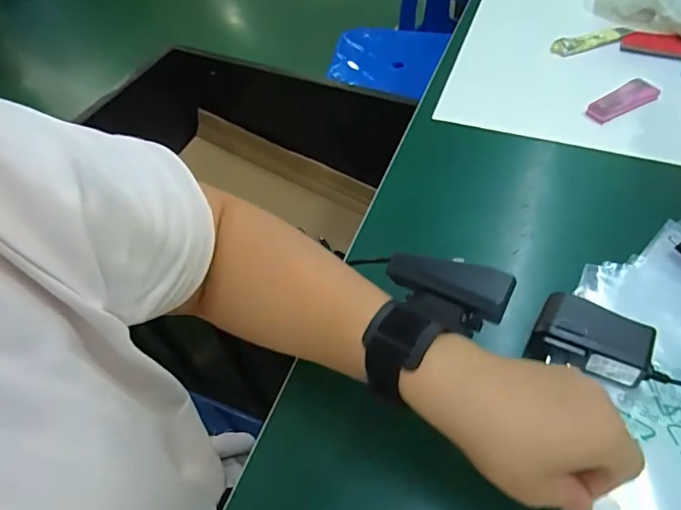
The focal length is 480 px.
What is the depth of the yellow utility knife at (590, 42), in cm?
58.1
